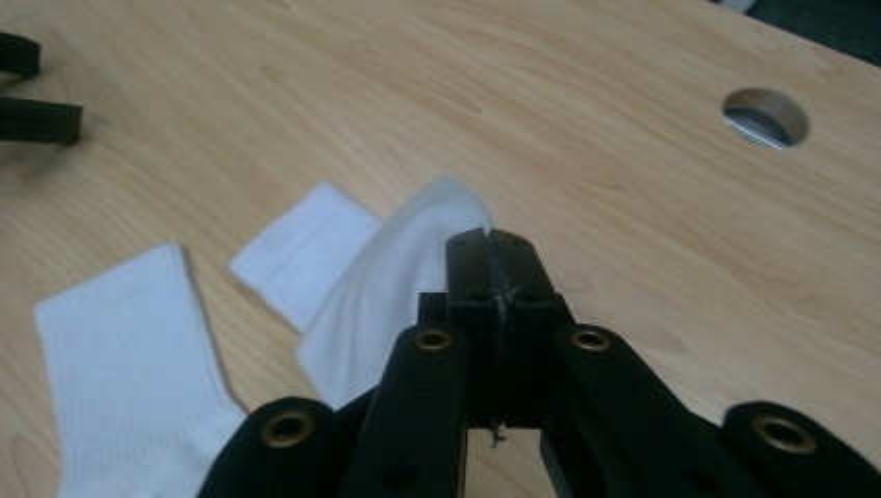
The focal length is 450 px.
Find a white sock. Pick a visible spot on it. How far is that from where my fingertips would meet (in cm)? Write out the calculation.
Where the fingertips would meet: pixel (475, 274), depth: about 11.2 cm
White sock: pixel (148, 416), depth: about 20.0 cm
Ahead = object depth - fingertip depth = 20.0 - 11.2 = 8.8 cm
Right of the fingertips: about -13.8 cm
Down from the fingertips: about 6.8 cm
Total distance = sqrt(ahead^2 + right^2 + down^2) = sqrt(8.8^2 + (-13.8)^2 + 6.8^2) = 17.7 cm
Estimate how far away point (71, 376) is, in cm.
21.0
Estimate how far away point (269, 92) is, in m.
0.297
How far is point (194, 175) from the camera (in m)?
0.267
